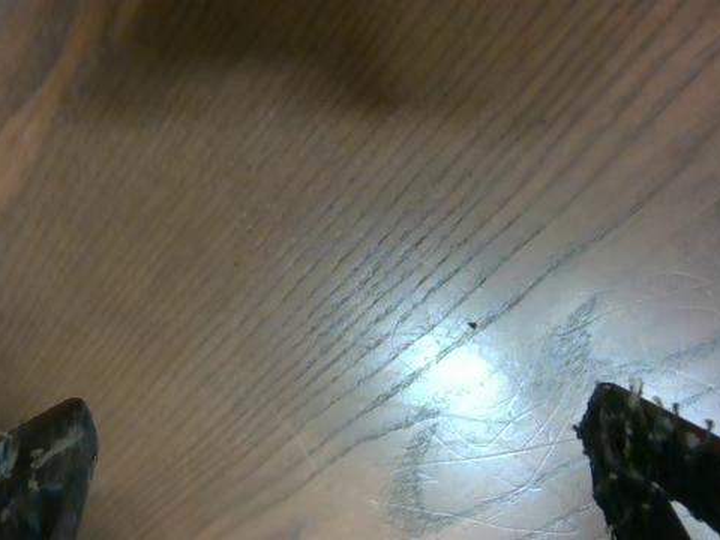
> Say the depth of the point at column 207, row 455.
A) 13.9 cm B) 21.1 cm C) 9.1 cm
B) 21.1 cm
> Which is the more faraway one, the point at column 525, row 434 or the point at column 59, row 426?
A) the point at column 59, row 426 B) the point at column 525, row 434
B) the point at column 525, row 434
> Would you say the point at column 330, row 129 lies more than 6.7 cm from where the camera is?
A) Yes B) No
A) Yes
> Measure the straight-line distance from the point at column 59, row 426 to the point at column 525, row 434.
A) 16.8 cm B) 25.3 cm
A) 16.8 cm
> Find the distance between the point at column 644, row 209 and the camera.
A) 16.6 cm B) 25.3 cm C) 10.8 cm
A) 16.6 cm
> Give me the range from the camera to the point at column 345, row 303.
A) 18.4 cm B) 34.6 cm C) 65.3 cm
A) 18.4 cm
